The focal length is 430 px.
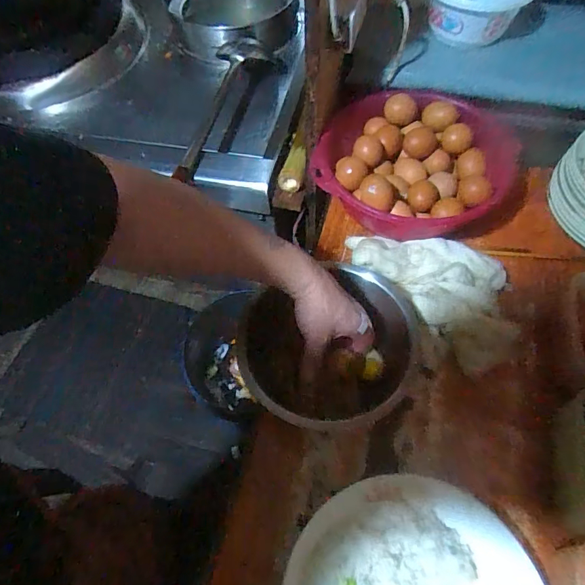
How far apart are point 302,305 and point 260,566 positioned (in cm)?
27.4

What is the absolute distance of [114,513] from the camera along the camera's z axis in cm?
43.8

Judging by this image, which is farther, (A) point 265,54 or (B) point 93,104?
(B) point 93,104

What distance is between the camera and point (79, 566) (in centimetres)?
41.6

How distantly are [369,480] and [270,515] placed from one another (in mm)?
115

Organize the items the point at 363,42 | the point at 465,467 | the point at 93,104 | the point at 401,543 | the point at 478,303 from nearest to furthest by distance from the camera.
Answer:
the point at 401,543 < the point at 465,467 < the point at 478,303 < the point at 363,42 < the point at 93,104

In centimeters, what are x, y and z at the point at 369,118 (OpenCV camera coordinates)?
(12.1, -27.4, 67.1)

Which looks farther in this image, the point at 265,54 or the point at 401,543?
the point at 265,54

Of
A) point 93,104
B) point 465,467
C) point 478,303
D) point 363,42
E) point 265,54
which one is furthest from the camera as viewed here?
point 93,104

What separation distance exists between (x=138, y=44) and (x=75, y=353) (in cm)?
97.1

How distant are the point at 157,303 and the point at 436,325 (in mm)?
336

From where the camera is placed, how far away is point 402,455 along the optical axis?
0.504 metres

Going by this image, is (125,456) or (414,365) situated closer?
(125,456)

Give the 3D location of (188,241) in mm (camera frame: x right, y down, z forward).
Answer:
(-95, -47, 392)

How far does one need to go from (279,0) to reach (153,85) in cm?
40.9

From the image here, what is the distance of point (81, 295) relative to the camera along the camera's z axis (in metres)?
0.403

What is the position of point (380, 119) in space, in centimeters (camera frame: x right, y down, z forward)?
(13.7, -27.0, 66.4)

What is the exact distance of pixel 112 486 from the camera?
1.453 feet

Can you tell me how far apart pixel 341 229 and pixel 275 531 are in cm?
42.6

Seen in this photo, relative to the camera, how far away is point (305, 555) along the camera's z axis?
1.359 feet

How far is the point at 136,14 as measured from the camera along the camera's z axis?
1107mm

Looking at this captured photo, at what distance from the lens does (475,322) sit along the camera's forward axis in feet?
1.786

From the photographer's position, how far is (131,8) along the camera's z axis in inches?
43.30
